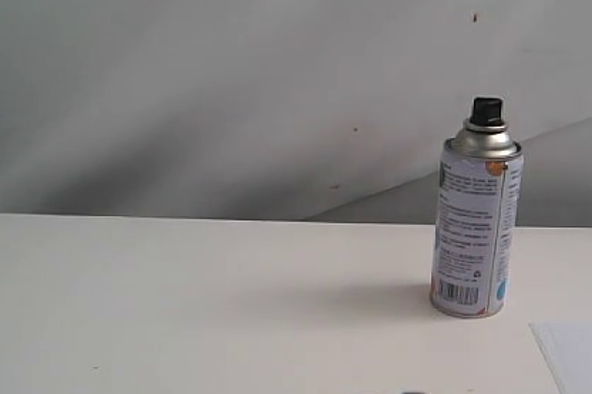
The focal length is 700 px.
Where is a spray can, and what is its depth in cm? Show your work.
Location: (474, 233)
Endpoints: (464, 318), (489, 97)
Size in the image = √((489 − 464)² + (318 − 97)²) = 222 px
Physical size ≈ 16.6 cm
Distance from the camera = focal length × physical size / size in the image = 700 × 16.6 / 222 = 52.3 cm
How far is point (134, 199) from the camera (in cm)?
77.1
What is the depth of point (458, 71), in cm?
70.9
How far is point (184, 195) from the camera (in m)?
0.769
